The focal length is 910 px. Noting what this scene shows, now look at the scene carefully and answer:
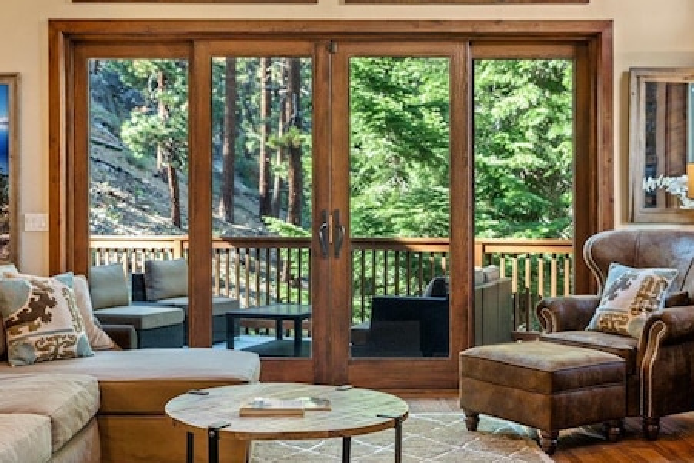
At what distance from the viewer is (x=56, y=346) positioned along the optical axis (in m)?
4.06

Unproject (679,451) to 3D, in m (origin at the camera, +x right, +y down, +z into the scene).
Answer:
(1.55, 1.02, 4.24)

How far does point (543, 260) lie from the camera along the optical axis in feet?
19.1

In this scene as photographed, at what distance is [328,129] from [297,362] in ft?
4.81

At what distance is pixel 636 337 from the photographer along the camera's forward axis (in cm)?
460

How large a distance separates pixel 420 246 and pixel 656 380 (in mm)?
1772

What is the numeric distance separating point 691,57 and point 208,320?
3.41m

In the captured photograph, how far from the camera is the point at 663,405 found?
4.42 metres

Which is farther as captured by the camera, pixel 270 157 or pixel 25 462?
pixel 270 157

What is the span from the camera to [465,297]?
5.73 m

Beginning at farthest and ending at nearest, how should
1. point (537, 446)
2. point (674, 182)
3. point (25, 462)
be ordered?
point (674, 182)
point (537, 446)
point (25, 462)

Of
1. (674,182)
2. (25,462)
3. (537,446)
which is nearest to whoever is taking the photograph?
(25,462)

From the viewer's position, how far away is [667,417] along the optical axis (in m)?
4.98

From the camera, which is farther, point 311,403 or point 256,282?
point 256,282

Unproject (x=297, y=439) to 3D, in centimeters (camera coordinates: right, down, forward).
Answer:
(-15, 62, 271)

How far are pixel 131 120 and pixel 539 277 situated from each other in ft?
9.09

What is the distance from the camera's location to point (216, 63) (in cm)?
569

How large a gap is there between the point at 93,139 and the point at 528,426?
323 centimetres

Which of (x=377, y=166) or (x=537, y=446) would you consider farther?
(x=377, y=166)

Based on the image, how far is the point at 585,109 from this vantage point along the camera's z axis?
5799 mm

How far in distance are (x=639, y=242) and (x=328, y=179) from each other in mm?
1886

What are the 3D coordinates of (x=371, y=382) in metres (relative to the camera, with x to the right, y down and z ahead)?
(0.15, 0.94, 5.68)

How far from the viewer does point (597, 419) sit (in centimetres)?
430
